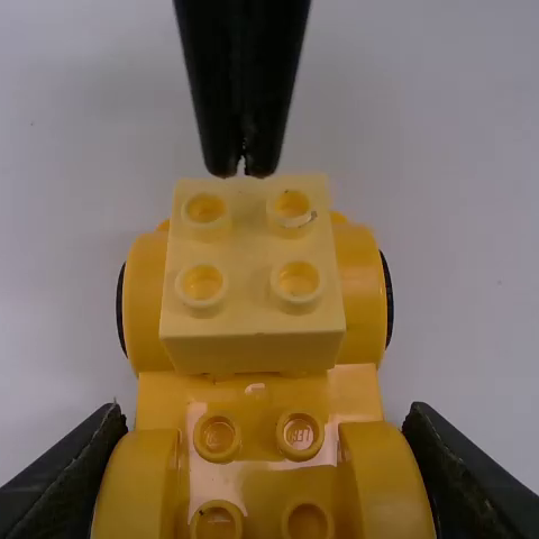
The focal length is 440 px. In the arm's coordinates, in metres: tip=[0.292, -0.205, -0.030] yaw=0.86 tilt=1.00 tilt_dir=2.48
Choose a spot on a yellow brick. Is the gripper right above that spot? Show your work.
Yellow brick: at (252, 303)
Going straight down, the gripper lands at: (255, 432)
Gap right in the picture: about 0.002 m
Gap up in the picture: about 0.015 m
Picture right, in the arm's axes = (cos(yaw), sin(yaw)) = (cos(0.86), sin(0.86)) = (0.652, 0.758)
Picture up, in the arm's axes = (-sin(yaw), cos(yaw)) = (-0.758, 0.652)
Move = gap right * picture right + gap up * picture up = 0.002 * (0.652, 0.758) + 0.015 * (-0.758, 0.652) = (-0.010, 0.011) m
Goal = tip + move = (0.292, -0.205) + (-0.010, 0.011) = (0.282, -0.194) m
Distance to move = sqrt((-0.010)^2 + 0.011^2) = 0.015 m
Lined up (within 0.02 m)? 0.015 < 0.02, so yes
